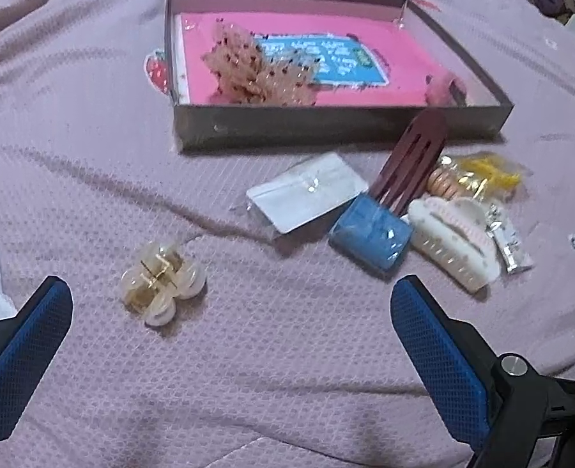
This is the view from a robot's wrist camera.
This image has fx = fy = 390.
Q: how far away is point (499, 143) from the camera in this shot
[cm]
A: Point (499, 143) sits about 33.6 centimeters away.
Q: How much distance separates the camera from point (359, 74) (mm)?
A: Around 351 millimeters.
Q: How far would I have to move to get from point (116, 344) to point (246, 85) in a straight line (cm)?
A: Somewhere around 19.3 centimeters.
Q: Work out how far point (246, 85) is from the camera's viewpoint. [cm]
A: Approximately 26.6 centimeters.
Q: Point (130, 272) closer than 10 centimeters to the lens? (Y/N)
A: N
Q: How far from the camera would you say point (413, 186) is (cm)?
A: 27.0 centimeters or so.
